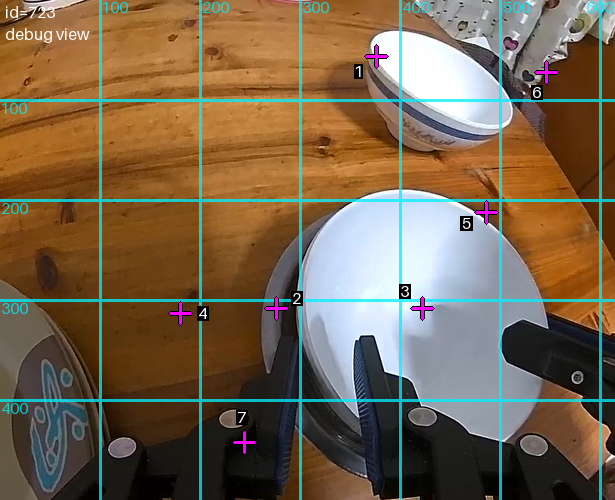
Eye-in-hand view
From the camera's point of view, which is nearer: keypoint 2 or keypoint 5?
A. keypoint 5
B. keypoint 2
B
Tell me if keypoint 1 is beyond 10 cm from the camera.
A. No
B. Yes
B
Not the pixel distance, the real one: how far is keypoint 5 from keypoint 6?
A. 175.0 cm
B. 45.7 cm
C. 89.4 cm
C
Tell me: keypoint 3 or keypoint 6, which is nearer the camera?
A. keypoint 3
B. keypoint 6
A
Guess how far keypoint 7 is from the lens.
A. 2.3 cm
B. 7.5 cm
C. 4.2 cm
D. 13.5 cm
B
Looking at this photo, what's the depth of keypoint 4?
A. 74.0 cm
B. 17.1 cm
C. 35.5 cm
B
